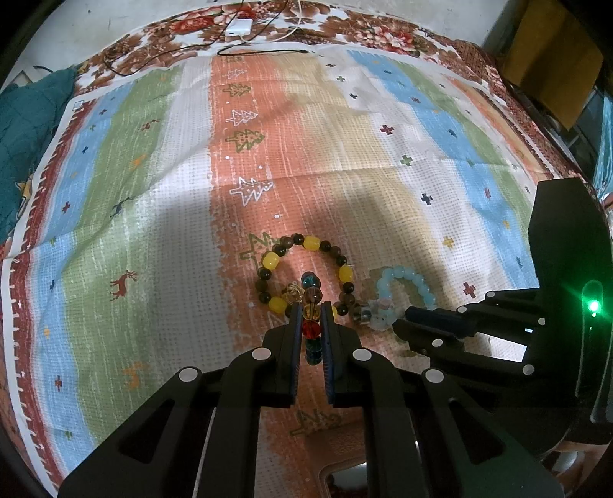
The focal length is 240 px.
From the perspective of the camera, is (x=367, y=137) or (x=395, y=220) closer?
(x=395, y=220)

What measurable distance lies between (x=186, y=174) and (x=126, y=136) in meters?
0.17

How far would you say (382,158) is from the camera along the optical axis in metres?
0.27

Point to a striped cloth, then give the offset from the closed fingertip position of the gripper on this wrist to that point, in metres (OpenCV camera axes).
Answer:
(161, 214), offset (-0.146, -0.073, 0.064)

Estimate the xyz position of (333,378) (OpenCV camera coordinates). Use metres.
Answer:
(0.007, 0.041, 0.069)

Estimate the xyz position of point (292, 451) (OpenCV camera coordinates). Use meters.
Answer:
(-0.014, 0.153, 0.134)

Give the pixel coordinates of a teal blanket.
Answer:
[23,126]

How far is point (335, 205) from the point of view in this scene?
22.5cm

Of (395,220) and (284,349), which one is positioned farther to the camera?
(395,220)

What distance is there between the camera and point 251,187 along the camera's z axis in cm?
22.0

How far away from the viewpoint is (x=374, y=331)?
18.3 cm

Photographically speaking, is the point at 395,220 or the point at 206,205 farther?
the point at 395,220

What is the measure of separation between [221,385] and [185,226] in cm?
17.2

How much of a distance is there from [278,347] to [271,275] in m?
0.11

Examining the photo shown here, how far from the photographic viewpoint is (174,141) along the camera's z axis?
0.764 ft

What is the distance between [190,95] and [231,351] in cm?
36.6

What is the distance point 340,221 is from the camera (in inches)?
8.61

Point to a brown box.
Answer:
(552, 64)

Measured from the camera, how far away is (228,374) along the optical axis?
2.50 inches

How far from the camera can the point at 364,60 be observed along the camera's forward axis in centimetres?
39.9
